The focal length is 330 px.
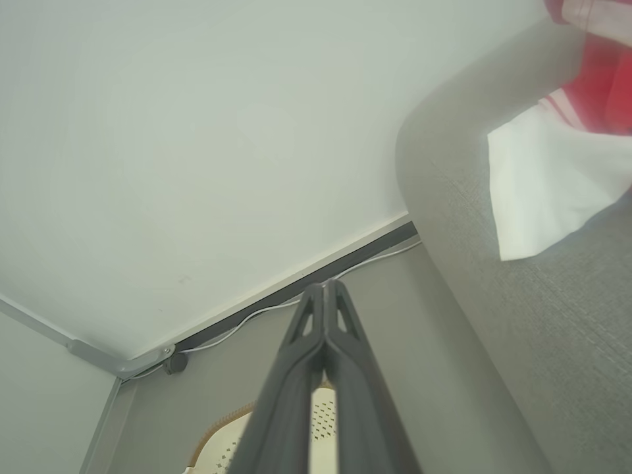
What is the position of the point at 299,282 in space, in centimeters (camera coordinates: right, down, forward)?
(-4.8, 12.5, 88.5)

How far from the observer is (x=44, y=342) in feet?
2.748

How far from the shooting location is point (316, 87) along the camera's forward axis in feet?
2.029

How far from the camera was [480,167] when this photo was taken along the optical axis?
30.2cm

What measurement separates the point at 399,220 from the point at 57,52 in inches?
28.77

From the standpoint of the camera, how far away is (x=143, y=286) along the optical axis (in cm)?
84.8

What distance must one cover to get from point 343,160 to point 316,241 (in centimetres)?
21.8

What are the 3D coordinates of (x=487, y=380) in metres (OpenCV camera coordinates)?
(0.273, 0.229, 0.493)

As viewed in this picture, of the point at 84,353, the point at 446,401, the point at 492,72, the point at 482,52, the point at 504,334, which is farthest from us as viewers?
the point at 84,353

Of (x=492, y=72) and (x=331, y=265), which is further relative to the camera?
(x=331, y=265)

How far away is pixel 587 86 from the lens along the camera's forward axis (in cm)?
24.2

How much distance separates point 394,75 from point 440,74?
0.089 metres

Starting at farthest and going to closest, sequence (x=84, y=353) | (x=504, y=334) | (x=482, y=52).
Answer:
(x=84, y=353) → (x=482, y=52) → (x=504, y=334)

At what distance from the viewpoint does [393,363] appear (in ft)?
1.981

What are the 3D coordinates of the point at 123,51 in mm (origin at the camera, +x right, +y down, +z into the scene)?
(-319, -307, 555)

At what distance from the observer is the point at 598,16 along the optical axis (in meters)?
0.202

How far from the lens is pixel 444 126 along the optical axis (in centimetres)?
39.2

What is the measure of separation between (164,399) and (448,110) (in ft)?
3.265

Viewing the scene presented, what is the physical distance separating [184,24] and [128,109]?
0.182 metres

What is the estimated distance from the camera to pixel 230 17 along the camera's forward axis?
545 mm

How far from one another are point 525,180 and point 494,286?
8.5cm

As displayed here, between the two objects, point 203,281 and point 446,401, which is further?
point 203,281

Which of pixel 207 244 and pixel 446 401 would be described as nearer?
pixel 446 401
